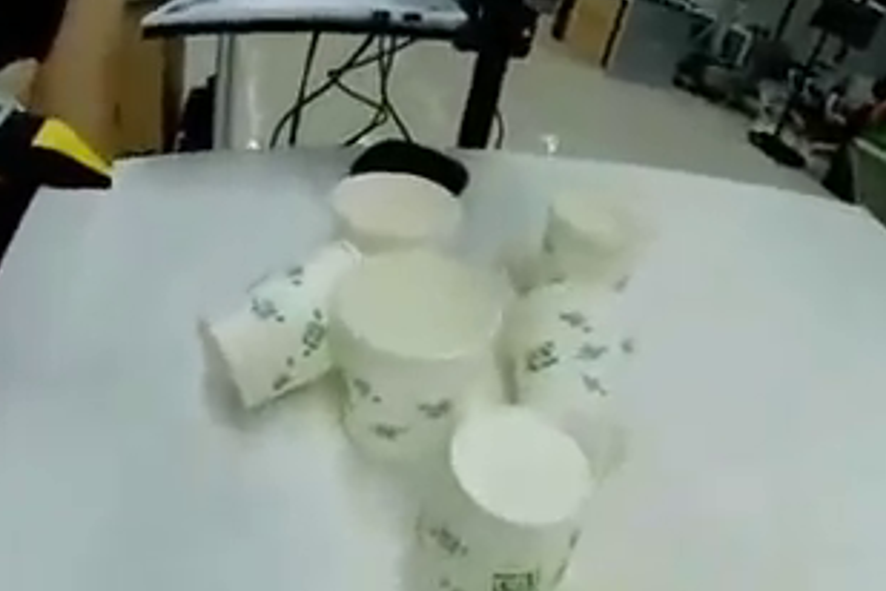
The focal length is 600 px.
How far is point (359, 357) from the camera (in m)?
0.244
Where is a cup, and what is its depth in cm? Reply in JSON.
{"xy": [414, 331], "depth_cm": 24.5}
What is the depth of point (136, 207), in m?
0.393
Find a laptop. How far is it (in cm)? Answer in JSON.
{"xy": [405, 1], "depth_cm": 43.8}
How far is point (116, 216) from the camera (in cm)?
37.8
